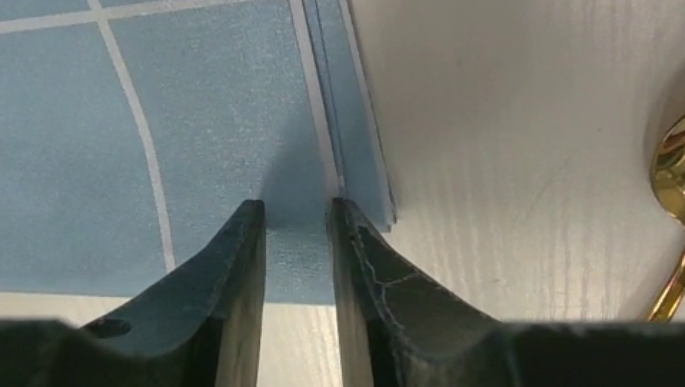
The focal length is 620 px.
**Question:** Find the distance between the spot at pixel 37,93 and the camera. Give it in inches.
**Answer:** It's roughly 5.9 in from the lens.

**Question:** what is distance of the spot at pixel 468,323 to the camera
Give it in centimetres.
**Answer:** I'd say 7.8 cm.

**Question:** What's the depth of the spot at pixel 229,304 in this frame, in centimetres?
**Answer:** Roughly 8.5 cm from the viewpoint.

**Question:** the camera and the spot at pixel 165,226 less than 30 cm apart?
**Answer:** yes

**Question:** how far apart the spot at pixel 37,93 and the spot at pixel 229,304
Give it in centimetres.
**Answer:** Just about 9.7 cm.

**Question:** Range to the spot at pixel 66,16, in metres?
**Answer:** It's 0.135 m away.

